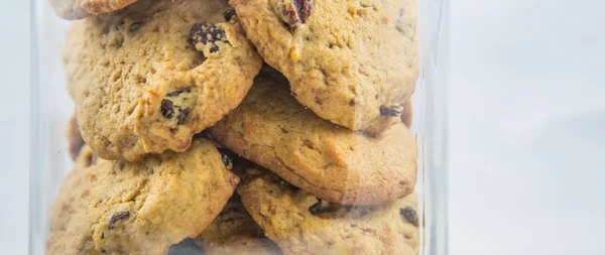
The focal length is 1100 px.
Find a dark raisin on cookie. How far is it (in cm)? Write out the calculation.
Position in the image: (207, 36)
Edges: (190, 32), (228, 41)
Size in the image = sqrt((228 - 190)^2 + (41 - 32)^2) = 39 px
True size: about 1.2 cm
Depth = focal length * true size / size in the image = 1100 * 1.2 / 39 = 33.8 cm
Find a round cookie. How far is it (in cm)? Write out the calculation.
Position in the image: (318, 148)
Edges: (225, 116), (414, 182)
Size in the image = sqrt((414 - 225)^2 + (182 - 116)^2) = 200 px
True size: about 6.1 cm
Depth = focal length * true size / size in the image = 1100 * 6.1 / 200 = 33.5 cm
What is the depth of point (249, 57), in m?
0.32
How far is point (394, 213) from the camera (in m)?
0.35
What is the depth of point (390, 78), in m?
0.34
